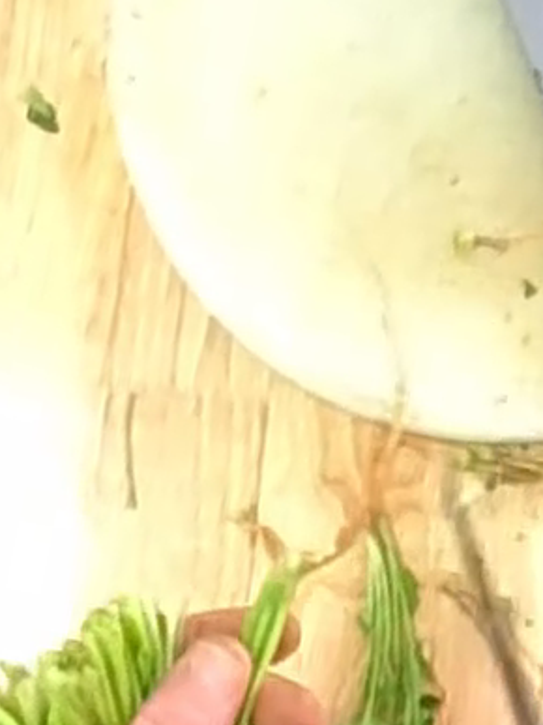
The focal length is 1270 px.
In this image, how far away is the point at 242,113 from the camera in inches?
23.84

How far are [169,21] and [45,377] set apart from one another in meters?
0.177

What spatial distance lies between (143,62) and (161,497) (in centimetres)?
20.3

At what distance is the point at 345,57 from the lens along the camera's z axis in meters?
0.608

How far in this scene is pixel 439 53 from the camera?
0.606 m

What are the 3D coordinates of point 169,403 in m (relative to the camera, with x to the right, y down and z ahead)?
(-0.049, 0.020, 0.622)

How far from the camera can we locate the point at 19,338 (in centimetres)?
62.5

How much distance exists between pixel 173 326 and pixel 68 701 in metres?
0.326

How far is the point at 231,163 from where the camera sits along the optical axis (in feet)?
1.992

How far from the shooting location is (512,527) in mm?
603

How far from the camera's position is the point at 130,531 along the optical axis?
609 millimetres

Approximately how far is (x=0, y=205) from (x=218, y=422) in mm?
150

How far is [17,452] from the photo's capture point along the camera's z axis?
24.18 inches

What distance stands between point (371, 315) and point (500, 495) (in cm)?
10.7

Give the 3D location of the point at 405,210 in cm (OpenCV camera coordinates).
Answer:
(6.3, -7.0, 59.8)

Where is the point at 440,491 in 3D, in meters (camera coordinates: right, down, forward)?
(0.082, 0.063, 0.609)

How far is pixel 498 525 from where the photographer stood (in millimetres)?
604

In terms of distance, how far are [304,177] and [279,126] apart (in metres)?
0.026
